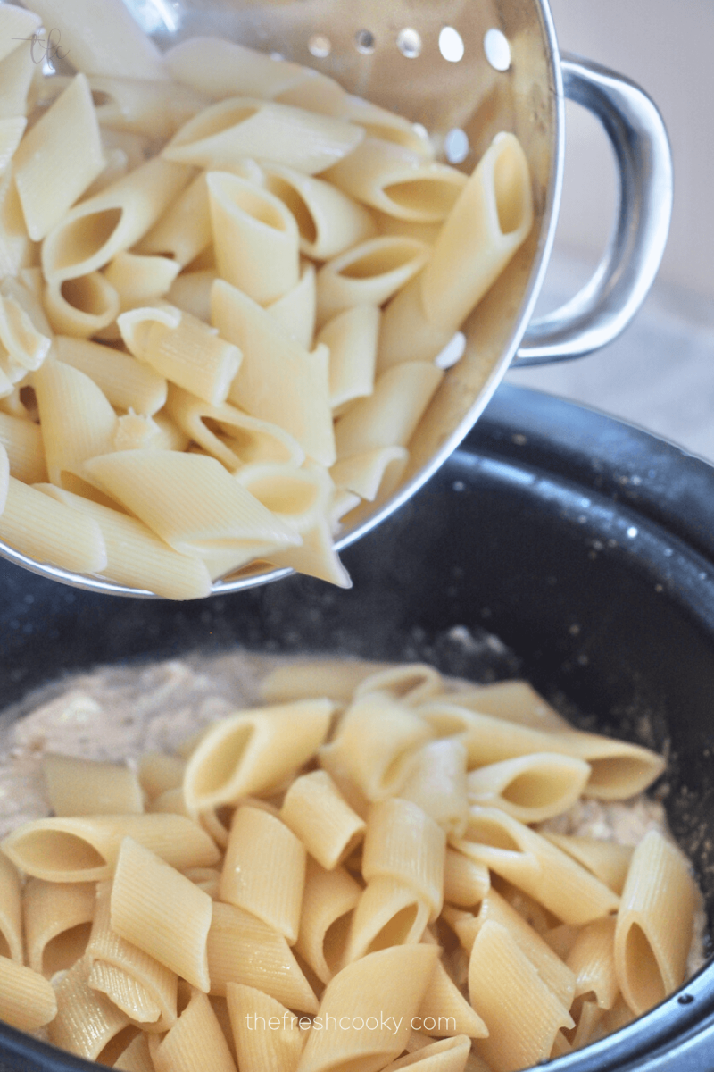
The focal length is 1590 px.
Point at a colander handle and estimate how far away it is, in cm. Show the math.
Location: (629, 225)
Edges: (589, 352), (636, 86)
Span in the image = sqrt((636 - 589)**2 + (352 - 86)**2) = 270 px
Actual span ~ 5.9 cm
Depth = focal length * actual span / span in the image = 1590 * 5.9 / 270 = 34.7 cm
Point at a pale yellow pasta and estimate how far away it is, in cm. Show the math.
Location: (525, 740)
Edges: (419, 714), (658, 776)
Span in the image = sqrt((658 - 419)**2 + (776 - 714)**2) = 247 px
Actual span ~ 6.0 cm
Depth = focal length * actual span / span in the image = 1590 * 6.0 / 247 = 38.6 cm
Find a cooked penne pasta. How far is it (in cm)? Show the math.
Location: (262, 138)
Edges: (172, 138), (363, 135)
Span in the image = sqrt((363 - 172)**2 + (138 - 135)**2) = 191 px
Actual span ~ 4.3 cm
Depth = focal length * actual span / span in the image = 1590 * 4.3 / 191 = 35.8 cm
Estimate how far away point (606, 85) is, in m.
0.336
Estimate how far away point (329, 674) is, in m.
0.430
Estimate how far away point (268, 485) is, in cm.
34.3
